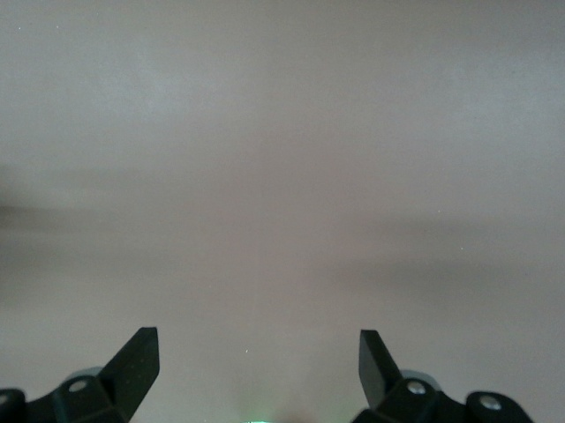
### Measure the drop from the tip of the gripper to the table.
42.1 centimetres

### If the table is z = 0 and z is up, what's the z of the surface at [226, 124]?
0.0 centimetres

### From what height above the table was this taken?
56.8 centimetres

